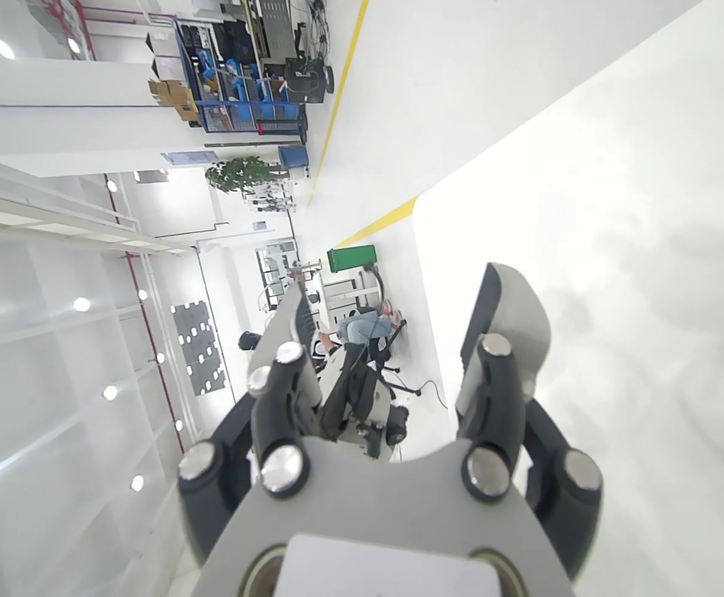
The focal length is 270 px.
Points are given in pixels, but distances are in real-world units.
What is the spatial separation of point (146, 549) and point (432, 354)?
6.43 metres

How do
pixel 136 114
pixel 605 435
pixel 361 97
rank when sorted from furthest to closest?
pixel 136 114 → pixel 361 97 → pixel 605 435

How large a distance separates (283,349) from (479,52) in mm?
1482

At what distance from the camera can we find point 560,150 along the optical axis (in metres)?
0.20

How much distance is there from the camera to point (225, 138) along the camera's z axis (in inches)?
170.53

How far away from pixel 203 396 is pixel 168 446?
1.03m

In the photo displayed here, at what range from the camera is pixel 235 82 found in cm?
375.3

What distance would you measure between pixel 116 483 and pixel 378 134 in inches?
257.58

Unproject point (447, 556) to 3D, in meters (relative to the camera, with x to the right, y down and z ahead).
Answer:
(0.015, 0.043, 0.048)

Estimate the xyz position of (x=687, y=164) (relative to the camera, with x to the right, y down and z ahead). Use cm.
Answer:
(19.8, -8.1, 13.9)

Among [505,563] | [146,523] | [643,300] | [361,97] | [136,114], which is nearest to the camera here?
[505,563]

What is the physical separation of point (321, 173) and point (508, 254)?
14.547ft

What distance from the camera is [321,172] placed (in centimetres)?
411.7

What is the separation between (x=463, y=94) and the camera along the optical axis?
113.9cm

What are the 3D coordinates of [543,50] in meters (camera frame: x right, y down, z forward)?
(0.601, -0.820, 0.773)

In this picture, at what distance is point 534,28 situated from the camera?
0.78 metres

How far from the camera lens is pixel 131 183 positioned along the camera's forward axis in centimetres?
575.6

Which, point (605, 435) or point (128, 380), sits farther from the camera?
point (128, 380)

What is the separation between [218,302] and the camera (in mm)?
6429

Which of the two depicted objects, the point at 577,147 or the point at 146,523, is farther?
the point at 146,523

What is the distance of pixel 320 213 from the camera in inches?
187.68

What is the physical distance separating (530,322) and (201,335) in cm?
734.6

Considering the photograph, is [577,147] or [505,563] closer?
[505,563]
